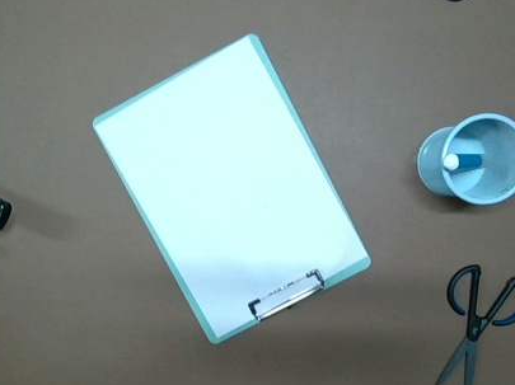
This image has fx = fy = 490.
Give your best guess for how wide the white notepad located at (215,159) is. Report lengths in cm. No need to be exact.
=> 22 centimetres
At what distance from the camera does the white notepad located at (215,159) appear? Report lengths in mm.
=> 586 millimetres
